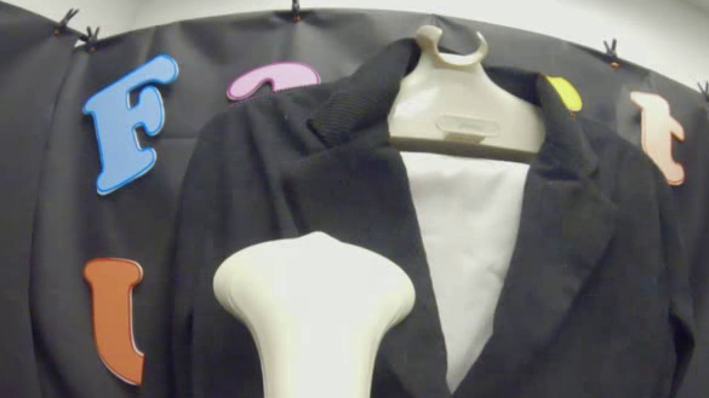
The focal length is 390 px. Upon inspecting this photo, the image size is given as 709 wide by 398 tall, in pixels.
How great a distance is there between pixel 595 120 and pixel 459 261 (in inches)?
29.56

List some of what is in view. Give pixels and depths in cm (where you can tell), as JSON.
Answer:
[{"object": "black jacket", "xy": [566, 334], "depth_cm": 19.4}, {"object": "pale hanger", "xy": [457, 113]}, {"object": "white shirt", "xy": [468, 249], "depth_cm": 21.8}]

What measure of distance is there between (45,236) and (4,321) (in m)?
0.210

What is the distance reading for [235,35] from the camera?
78.0cm

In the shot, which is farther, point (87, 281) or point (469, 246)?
point (87, 281)

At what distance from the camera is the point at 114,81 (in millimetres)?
717

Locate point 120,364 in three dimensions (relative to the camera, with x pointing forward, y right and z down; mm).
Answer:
(555, -429, 323)

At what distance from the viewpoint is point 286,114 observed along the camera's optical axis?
10.35 inches

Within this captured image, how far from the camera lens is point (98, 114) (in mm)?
689

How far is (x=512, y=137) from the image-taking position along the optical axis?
26.8 cm

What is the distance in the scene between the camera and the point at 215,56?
2.493ft

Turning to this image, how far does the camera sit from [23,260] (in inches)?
21.20

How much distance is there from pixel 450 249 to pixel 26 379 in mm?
773

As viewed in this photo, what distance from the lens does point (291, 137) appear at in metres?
0.254

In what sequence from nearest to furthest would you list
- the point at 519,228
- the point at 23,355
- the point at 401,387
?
the point at 401,387
the point at 519,228
the point at 23,355

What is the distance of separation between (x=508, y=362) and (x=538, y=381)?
0.089 feet

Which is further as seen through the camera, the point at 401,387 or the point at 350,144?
the point at 350,144

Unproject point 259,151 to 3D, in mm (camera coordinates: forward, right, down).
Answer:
(248, -60, -37)
